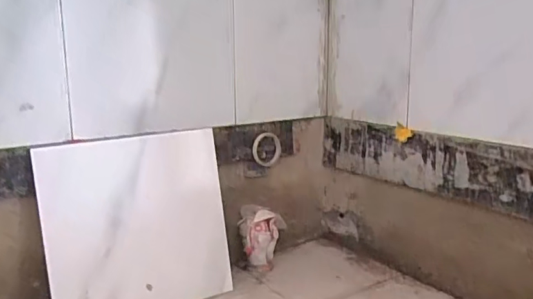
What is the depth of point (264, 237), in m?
1.259
